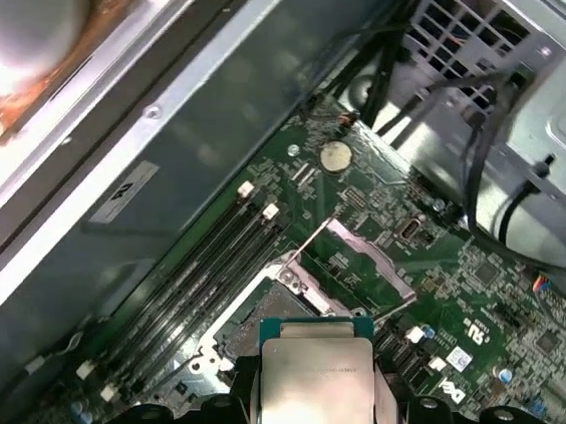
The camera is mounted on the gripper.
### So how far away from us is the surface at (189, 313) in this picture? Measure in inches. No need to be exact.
10

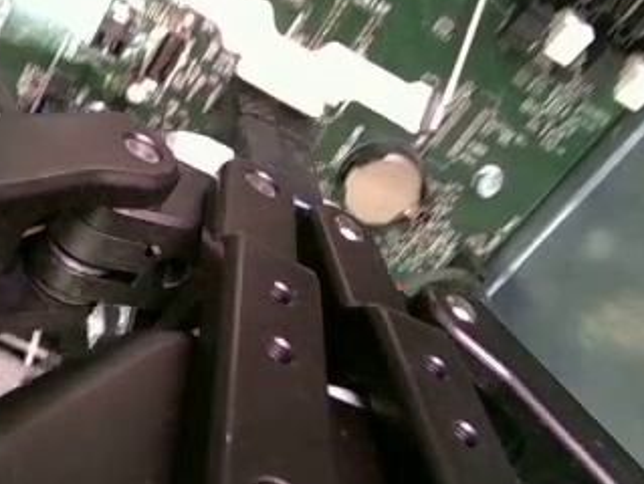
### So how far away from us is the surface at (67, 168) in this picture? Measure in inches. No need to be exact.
4

